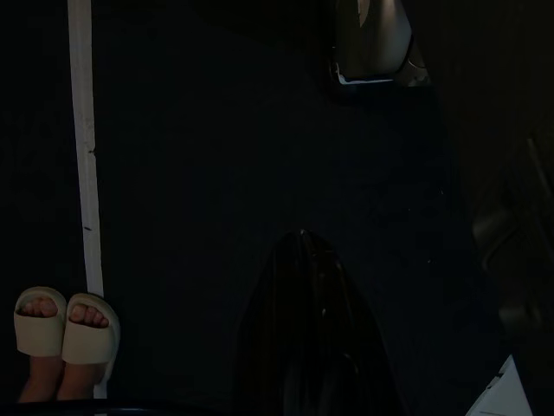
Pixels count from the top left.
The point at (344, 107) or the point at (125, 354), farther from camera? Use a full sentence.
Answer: Between the point at (125, 354) and the point at (344, 107), the one that lies farther from the camera is the point at (125, 354).
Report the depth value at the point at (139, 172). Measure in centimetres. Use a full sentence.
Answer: From where the picture was taken, the point at (139, 172) is about 60.9 cm away.
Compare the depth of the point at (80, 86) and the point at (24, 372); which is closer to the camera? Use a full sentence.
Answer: For the point at (80, 86) versus the point at (24, 372), closer to the camera is the point at (80, 86).
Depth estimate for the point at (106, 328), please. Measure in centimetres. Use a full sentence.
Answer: Measured from the camera, the point at (106, 328) is 70.2 cm away.
